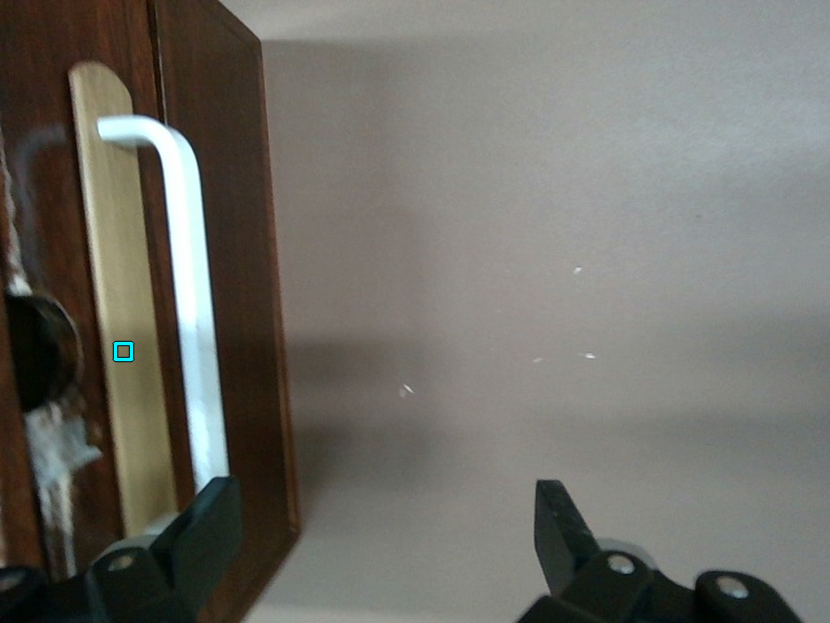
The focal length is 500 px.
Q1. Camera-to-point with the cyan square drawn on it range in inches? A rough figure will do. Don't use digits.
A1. seven inches

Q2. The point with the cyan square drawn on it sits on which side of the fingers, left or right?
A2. left

